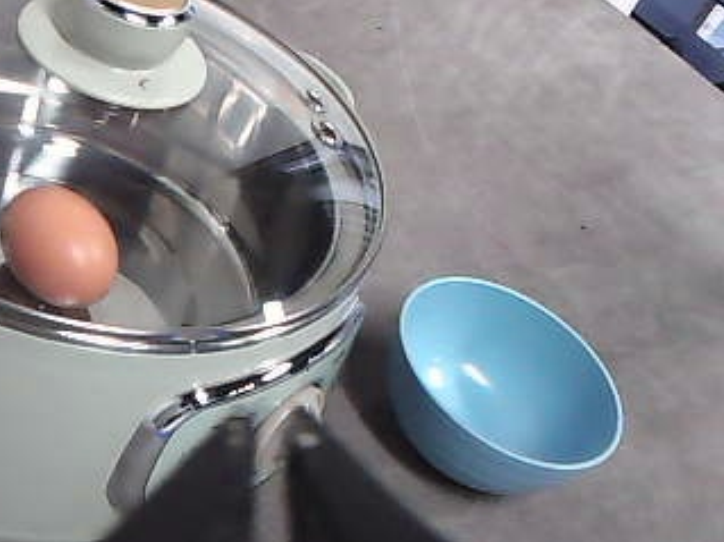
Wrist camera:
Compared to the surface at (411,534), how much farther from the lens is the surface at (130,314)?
around 37cm
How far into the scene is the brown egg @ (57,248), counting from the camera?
around 40cm
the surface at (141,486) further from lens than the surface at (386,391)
no
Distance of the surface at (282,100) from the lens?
around 47cm
